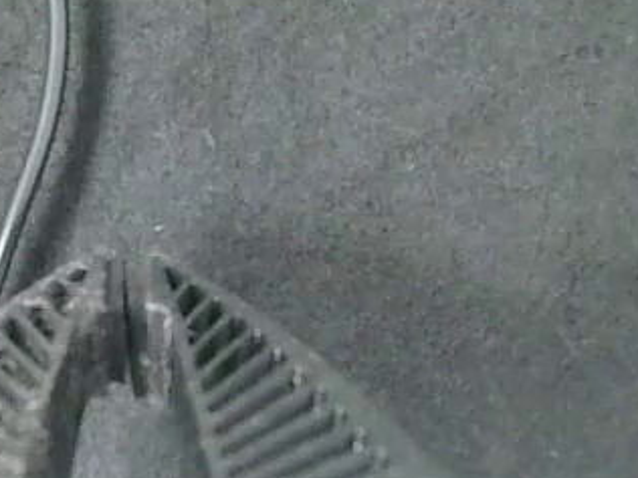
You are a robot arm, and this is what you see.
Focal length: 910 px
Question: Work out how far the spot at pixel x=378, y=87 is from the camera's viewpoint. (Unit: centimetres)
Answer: 13.7

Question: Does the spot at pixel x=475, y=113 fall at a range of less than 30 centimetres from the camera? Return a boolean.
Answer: True

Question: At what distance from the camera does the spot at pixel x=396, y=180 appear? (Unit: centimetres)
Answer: 13.7

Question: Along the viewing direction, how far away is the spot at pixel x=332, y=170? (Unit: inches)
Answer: 5.4

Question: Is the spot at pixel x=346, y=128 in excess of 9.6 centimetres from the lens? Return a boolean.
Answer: True

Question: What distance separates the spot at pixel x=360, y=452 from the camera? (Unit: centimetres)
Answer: 9.4

